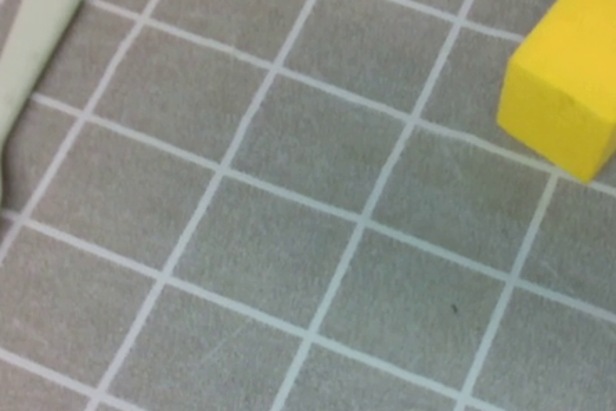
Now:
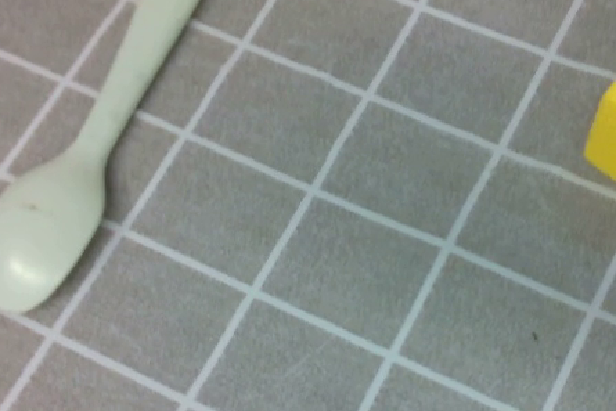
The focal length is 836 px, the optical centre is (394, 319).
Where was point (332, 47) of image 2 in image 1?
[236, 19]
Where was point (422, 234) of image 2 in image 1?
[337, 210]
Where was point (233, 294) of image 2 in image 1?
[142, 280]
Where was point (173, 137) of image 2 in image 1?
[72, 119]
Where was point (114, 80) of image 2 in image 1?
[6, 63]
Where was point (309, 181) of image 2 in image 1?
[217, 160]
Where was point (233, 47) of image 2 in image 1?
[132, 23]
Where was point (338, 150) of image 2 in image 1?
[246, 126]
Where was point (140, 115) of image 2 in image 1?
[36, 98]
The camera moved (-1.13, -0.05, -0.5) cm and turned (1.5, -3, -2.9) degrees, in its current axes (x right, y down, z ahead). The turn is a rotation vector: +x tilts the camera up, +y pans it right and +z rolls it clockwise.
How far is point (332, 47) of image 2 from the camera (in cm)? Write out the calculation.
Same point in image 1: (236, 19)
Lens distortion: small
Without the rotation = (236, 19) rotated by (-1.5, 3, 2.9) degrees = (297, 39)
Disparity in x = 297 - 332 = -35 px
Pixels from centre = 297 - 394 = -97 px
Depth = (focal length * move right - pixels from centre * move ahead) / disparity = (836 * (-1.13) - (-97) * (-0.5)) / (-35) = (-944.68 - 48.5) / (-35) = -993.18 / (-35) = 28.4 cm
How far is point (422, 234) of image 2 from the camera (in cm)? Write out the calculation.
Same point in image 1: (337, 210)
Lens distortion: small
Without the rotation = (337, 210) rotated by (-1.5, 3, 2.9) degrees = (386, 231)
Disparity in x = 386 - 422 = -36 px
Pixels from centre = 386 - 394 = -8 px
Depth = (focal length * move right - pixels from centre * move ahead) / disparity = (836 * (-1.13) - (-8) * (-0.5)) / (-36) = (-944.68 - 4) / (-36) = -948.68 / (-36) = 26.4 cm
